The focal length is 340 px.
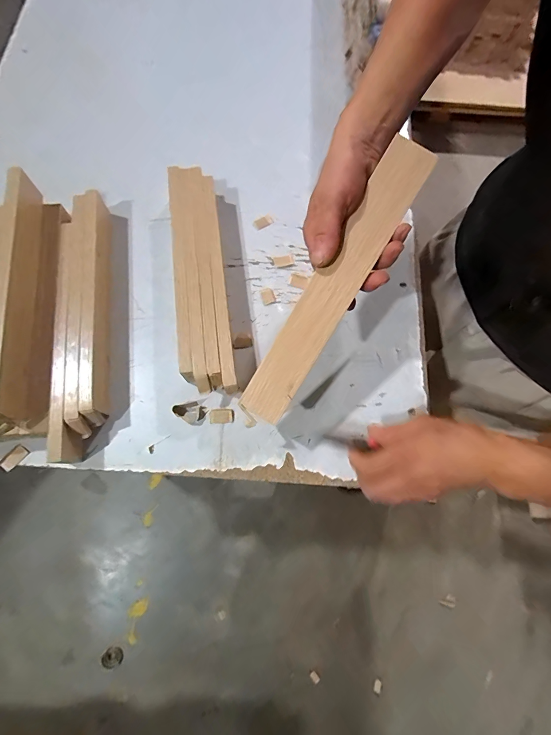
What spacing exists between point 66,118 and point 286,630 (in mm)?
1467

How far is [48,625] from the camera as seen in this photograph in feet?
3.49

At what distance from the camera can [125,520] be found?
1.14 meters

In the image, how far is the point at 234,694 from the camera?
3.287 feet

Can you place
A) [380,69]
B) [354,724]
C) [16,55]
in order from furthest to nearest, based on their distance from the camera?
[354,724]
[16,55]
[380,69]

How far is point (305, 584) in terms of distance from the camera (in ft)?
3.68

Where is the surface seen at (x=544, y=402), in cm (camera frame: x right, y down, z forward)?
(36.1, 4.7, 46.3)

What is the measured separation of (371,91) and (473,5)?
12.6 centimetres

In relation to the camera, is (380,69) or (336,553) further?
(336,553)

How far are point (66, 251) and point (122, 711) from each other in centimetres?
127.0

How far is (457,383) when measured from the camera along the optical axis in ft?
2.02

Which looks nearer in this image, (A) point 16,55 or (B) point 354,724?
(A) point 16,55

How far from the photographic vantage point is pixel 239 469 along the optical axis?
1.346 ft

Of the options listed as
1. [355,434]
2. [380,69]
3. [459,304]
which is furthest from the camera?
[459,304]

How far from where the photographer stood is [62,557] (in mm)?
1115

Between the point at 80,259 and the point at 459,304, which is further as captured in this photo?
the point at 459,304

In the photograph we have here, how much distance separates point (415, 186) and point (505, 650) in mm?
1471

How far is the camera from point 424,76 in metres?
0.33

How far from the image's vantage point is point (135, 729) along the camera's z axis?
0.97 metres

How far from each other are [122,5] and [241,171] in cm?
39.4

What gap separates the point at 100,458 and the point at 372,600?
1077 millimetres

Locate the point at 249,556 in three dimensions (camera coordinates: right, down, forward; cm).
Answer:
(-8.4, 62.1, 113.0)

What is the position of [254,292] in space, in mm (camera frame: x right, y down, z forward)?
(-29, -104, 478)
